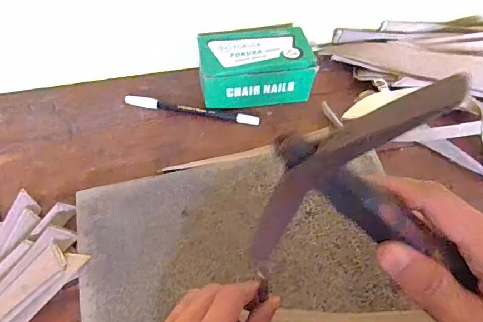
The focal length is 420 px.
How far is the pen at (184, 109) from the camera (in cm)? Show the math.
Edge pixels: (124, 98), (260, 122)
Physical size parallel to the image plane ≈ 15.1 cm
Apparent size = sqrt((260 - 124)^2 + (122 - 98)^2) = 138 px
Depth = focal length * physical size / apparent size = 420 * 15.1 / 138 = 46.0 cm
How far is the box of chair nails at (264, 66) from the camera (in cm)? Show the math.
Edge pixels: (198, 66), (316, 66)
Physical size parallel to the image plane ≈ 13.1 cm
Apparent size = 316 - 198 = 118 px
Depth = focal length * physical size / apparent size = 420 * 13.1 / 118 = 46.6 cm
